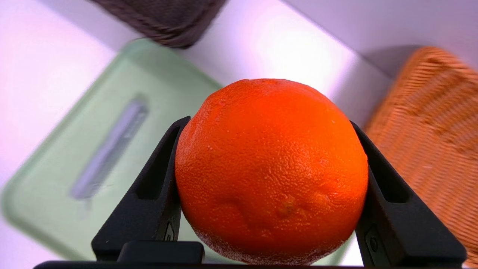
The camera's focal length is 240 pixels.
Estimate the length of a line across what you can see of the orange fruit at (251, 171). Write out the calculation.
True size ~ 6.5 cm
Edge pixels: (175, 171), (367, 171)
Size in pixels = 367 - 175 = 192 px
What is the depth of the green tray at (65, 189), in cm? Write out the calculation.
True size ~ 27.2 cm
Edge pixels: (37, 239), (174, 53)
Size in pixels = sqrt((174 - 37)**2 + (239 - 53)**2) = 231 px
Depth = focal length * true size / size in pixels = 240 * 27.2 / 231 = 28.3 cm
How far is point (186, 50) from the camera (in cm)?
32.5
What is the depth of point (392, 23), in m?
0.291
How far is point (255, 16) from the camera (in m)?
0.352
